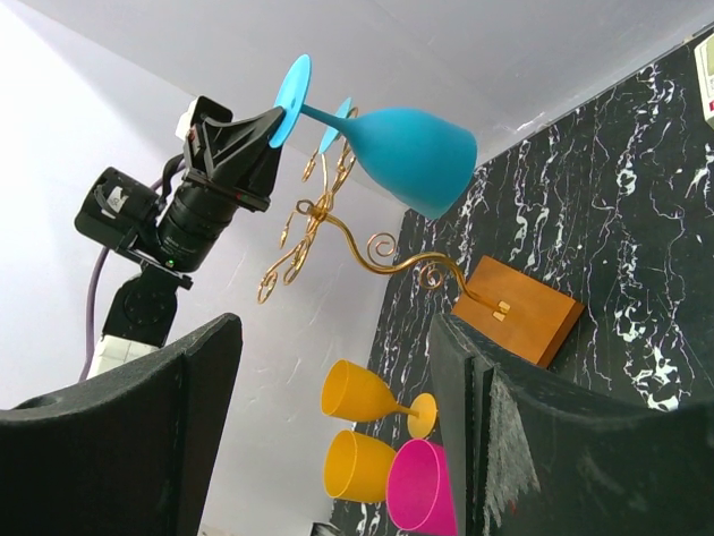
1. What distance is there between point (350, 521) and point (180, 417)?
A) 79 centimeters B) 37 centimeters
A
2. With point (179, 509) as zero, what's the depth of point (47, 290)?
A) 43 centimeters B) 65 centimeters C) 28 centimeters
B
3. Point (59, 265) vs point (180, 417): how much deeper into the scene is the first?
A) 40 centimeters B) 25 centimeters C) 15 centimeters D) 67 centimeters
D
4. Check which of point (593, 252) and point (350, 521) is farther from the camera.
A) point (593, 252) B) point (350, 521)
B
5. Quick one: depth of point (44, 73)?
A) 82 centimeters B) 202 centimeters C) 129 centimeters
A
